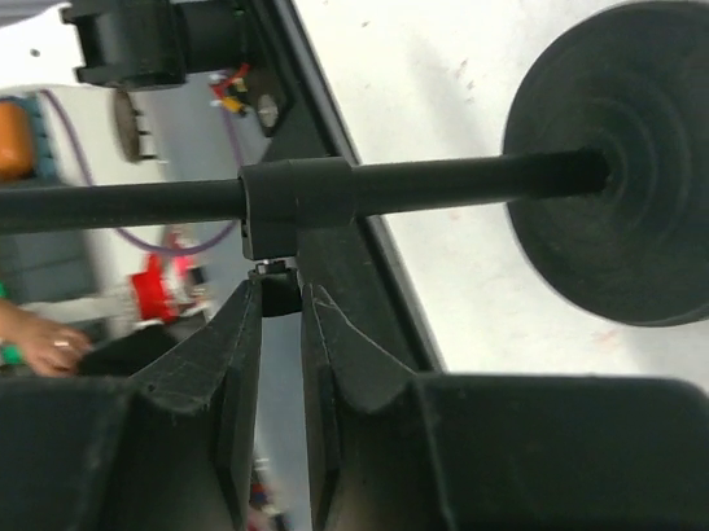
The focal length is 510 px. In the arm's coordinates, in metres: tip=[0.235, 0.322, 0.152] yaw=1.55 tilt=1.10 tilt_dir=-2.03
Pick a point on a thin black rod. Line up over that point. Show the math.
Thin black rod: pixel (407, 187)
Where the gripper would land: (281, 295)
Gap right in the image ≈ 0.005 m
Gap up in the image ≈ 0.028 m
Image right, in the arm's axes = (cos(yaw), sin(yaw)) = (cos(1.55), sin(1.55)) = (0.021, 1.000)
Image up, in the arm's axes = (-sin(yaw), cos(yaw)) = (-1.000, 0.021)
Move = gap right · image right + gap up · image up = 0.005 · (0.021, 1.000) + 0.028 · (-1.000, 0.021) = (-0.028, 0.006) m
Goal = tip + move = (0.235, 0.322) + (-0.028, 0.006) = (0.207, 0.328) m
Distance to move = √((-0.028)² + 0.006²) = 0.029 m
Lined up before the move (within 0.02 m)? 0.029 ≥ 0.02, so no
